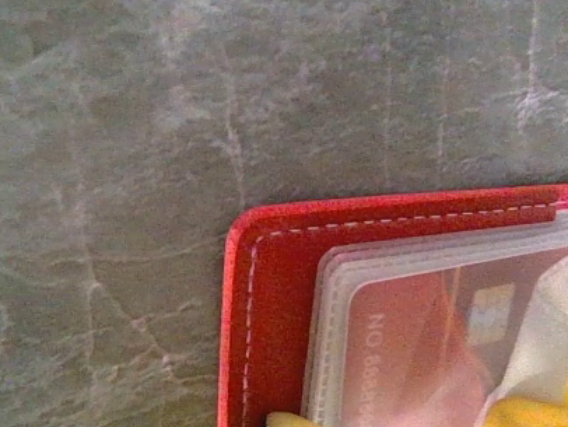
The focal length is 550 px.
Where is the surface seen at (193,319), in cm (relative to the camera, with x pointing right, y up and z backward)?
(-1.3, -1.6, -8.1)

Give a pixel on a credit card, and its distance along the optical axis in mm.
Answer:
(432,339), 90 mm

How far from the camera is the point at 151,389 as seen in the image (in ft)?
0.270

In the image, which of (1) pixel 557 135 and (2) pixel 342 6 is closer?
(2) pixel 342 6

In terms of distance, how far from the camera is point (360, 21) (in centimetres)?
7.6

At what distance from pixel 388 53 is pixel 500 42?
0.065ft

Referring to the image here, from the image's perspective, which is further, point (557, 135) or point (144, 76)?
point (557, 135)

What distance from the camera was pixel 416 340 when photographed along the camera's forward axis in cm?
8.8

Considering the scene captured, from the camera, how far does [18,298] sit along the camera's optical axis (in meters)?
0.069

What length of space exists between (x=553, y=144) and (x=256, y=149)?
0.055 m

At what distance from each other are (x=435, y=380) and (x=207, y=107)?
0.190 ft

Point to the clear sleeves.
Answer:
(336, 272)

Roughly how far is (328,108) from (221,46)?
18mm

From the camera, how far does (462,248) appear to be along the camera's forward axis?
9.0cm

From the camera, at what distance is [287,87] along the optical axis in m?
0.075

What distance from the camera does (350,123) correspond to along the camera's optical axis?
80 mm

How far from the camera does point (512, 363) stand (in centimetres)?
9.7

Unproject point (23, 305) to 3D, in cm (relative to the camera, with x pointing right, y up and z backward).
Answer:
(-3.4, -1.2, -7.0)

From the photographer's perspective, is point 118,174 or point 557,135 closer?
point 118,174
